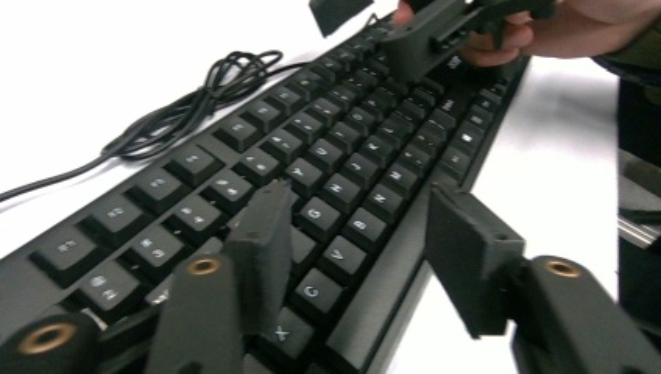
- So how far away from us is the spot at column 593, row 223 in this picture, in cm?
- 20.6 centimeters
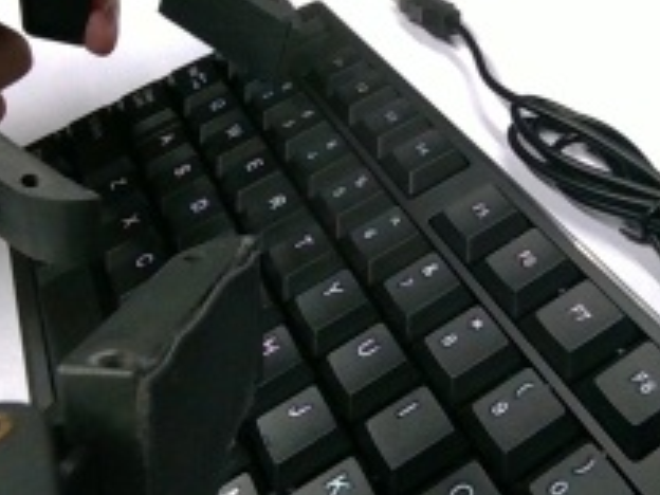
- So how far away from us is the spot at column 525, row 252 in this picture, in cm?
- 15.1 centimeters
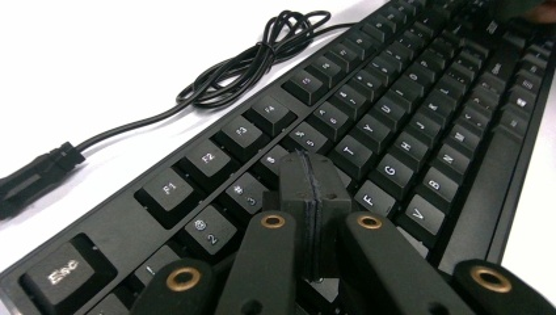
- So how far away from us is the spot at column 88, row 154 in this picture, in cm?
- 12.9 centimeters
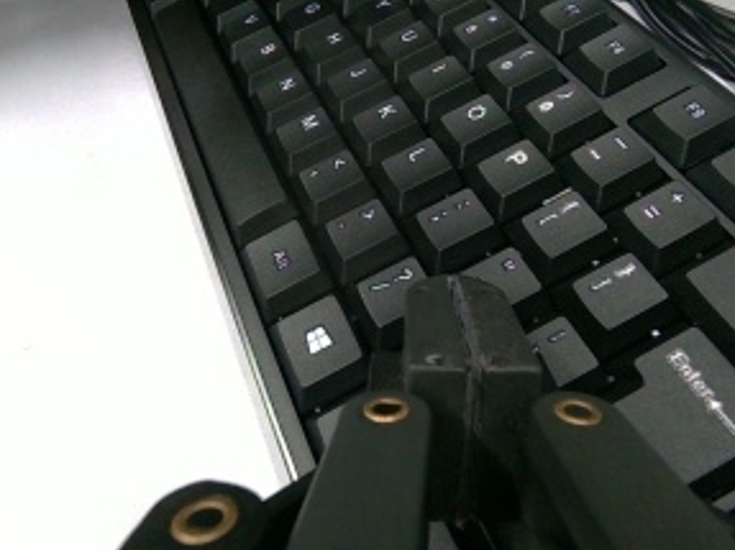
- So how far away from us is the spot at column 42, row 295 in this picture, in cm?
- 16.6 centimeters
